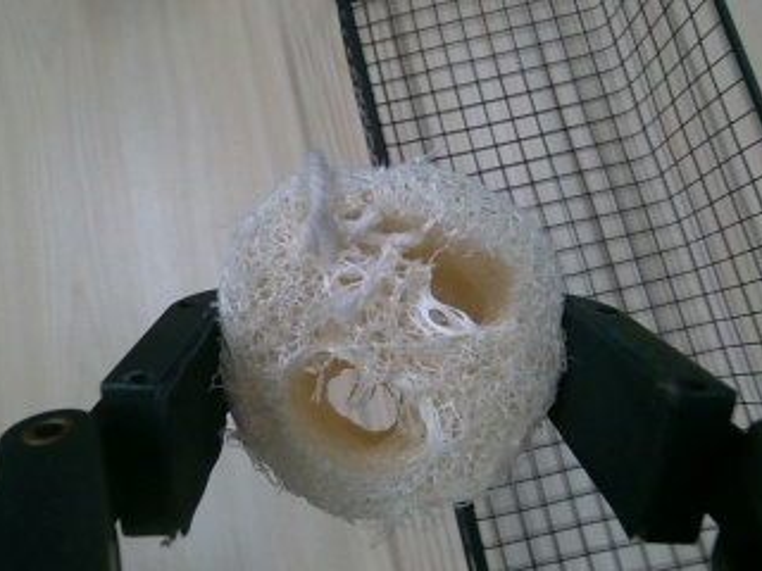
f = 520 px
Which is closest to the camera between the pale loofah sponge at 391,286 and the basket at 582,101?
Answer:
pale loofah sponge
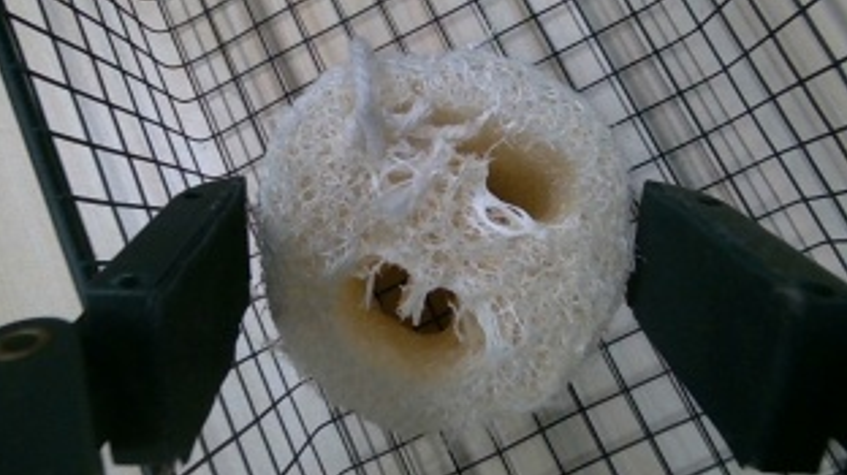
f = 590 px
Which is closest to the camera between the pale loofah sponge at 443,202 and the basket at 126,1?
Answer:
pale loofah sponge
